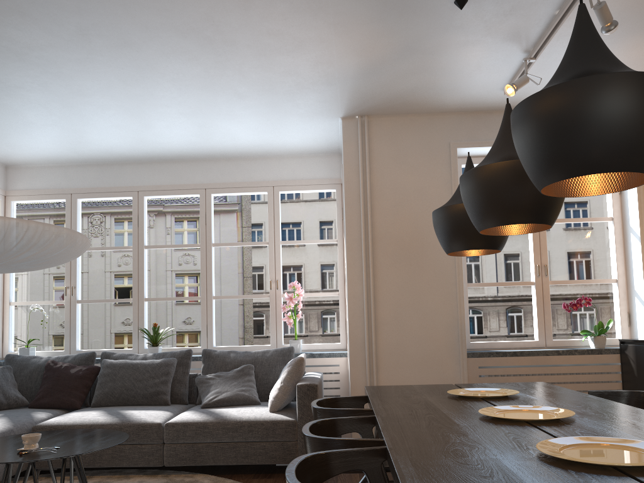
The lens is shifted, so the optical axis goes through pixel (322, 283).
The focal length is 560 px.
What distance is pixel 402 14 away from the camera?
3133 mm

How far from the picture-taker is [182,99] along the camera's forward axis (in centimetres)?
419

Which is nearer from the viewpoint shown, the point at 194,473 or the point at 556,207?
the point at 556,207

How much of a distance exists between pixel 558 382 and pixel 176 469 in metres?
3.06

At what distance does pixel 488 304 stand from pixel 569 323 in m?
6.91

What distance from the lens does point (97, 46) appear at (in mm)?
3383

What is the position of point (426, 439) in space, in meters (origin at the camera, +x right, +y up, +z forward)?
(0.34, -0.50, 1.78)

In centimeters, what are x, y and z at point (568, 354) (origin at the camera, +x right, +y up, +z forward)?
(196, -57, 443)

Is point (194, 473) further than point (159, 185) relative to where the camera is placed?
No

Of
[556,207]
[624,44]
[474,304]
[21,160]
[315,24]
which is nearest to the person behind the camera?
[556,207]

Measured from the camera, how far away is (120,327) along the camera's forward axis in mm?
61113

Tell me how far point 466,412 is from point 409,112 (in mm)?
3007

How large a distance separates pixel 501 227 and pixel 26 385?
13.9 feet

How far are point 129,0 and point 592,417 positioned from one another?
2964 millimetres

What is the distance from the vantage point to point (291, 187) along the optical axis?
5.59 m

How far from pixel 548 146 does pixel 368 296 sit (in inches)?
124

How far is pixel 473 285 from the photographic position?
475 centimetres

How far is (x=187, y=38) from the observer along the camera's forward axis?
333 cm

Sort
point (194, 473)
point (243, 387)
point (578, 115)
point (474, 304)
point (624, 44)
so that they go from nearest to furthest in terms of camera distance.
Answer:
point (578, 115) < point (624, 44) < point (194, 473) < point (243, 387) < point (474, 304)

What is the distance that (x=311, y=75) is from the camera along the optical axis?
3.86 meters

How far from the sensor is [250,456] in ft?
12.8

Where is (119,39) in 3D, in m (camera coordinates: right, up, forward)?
(-1.21, 1.45, 3.31)

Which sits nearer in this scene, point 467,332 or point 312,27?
point 312,27
